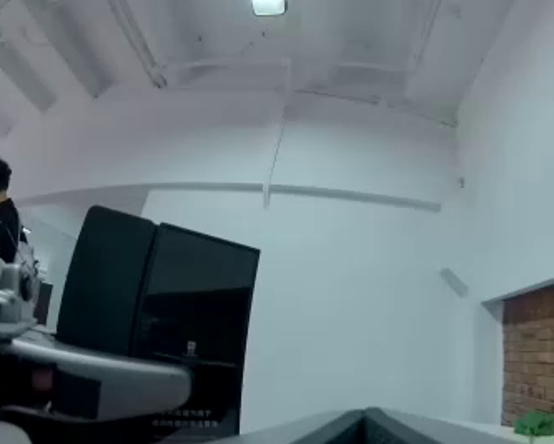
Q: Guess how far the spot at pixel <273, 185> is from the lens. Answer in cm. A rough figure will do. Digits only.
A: 186
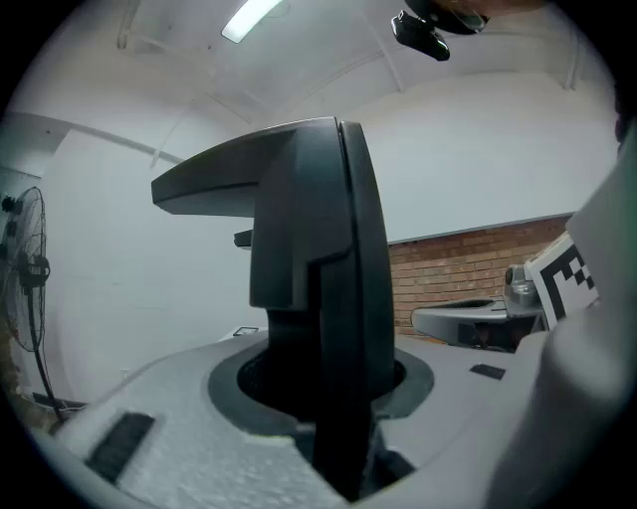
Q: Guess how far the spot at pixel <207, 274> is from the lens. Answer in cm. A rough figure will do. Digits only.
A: 110
